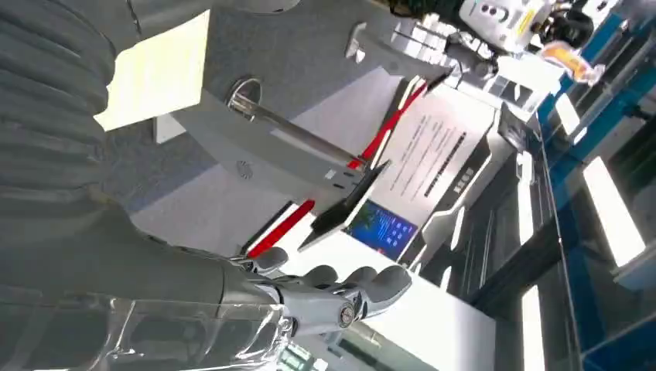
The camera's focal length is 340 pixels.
the spot at pixel (368, 328) depth value = 302cm.
depth at the spot at pixel (499, 41) = 167cm.
depth reading for the spot at pixel (440, 200) = 636cm.
